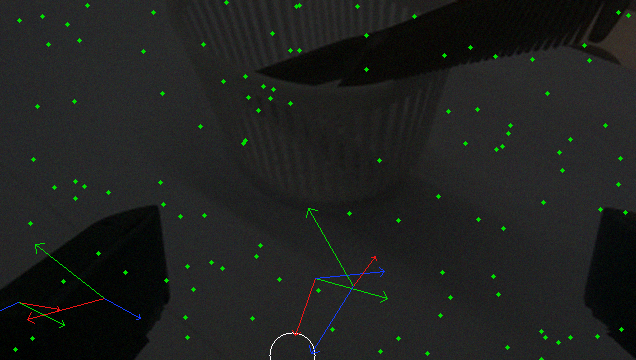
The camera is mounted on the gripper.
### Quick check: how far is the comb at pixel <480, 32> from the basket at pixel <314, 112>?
Roughly 6.8 centimeters.

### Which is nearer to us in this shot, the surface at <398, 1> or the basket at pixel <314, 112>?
The basket at pixel <314, 112>.

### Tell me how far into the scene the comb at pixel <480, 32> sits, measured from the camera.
Roughly 14.5 centimeters.

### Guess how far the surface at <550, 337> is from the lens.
Roughly 19.2 centimeters.

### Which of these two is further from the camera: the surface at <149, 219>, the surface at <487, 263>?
The surface at <487, 263>.

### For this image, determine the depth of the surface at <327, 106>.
Roughly 16.9 centimeters.

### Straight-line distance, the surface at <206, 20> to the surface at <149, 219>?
Roughly 18.0 centimeters.

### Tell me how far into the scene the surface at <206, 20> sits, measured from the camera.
Roughly 23.5 centimeters.

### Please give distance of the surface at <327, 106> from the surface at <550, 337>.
Roughly 15.0 centimeters.

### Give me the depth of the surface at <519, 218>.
Roughly 22.9 centimeters.

